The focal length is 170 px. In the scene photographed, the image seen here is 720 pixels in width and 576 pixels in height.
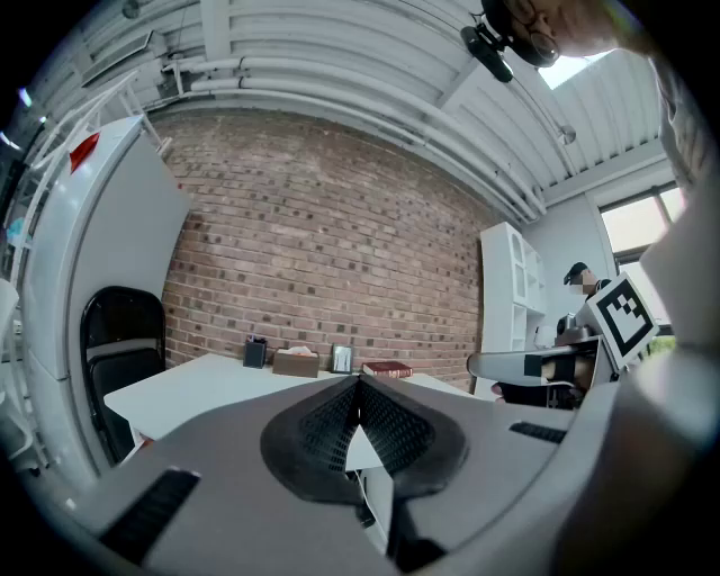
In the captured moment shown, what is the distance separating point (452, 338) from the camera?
114.5 cm

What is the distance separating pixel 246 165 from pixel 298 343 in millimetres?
1149

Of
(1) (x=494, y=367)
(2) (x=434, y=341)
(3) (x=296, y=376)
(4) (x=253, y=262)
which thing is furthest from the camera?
(2) (x=434, y=341)

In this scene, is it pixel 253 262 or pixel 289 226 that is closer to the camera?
pixel 253 262

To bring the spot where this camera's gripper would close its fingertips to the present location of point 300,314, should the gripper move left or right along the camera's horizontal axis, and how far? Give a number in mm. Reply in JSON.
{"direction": "left", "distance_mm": 315}

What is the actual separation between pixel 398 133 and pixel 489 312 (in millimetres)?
1713

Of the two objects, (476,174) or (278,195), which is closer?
(278,195)

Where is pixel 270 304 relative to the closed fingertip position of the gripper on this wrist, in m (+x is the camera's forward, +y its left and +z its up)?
(0.696, 0.464, -0.023)

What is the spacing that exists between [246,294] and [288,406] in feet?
2.92

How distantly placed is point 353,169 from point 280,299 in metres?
1.01

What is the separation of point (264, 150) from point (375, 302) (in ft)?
4.15

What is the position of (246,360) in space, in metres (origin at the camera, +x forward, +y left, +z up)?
(0.654, 0.512, -0.323)

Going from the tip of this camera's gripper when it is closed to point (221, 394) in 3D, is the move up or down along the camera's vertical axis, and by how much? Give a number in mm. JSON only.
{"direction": "down", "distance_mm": 270}

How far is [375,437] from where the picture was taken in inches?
3.25

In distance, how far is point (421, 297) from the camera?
109.5 cm

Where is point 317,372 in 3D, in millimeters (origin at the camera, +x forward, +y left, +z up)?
(717, 193, -381)

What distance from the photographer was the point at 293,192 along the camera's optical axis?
909 millimetres

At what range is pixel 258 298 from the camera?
78.9cm

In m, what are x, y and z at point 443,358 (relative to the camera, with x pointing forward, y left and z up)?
(1.098, -0.596, -0.494)

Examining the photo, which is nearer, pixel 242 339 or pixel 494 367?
pixel 494 367

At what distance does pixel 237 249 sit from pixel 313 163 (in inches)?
29.19

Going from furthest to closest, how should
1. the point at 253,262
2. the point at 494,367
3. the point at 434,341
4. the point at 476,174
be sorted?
the point at 476,174 > the point at 434,341 > the point at 253,262 > the point at 494,367

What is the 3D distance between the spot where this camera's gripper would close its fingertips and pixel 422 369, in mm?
1115

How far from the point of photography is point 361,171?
1082 millimetres

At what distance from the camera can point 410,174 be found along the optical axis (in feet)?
4.03

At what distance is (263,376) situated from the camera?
0.61m

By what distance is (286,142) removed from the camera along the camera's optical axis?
0.93 meters
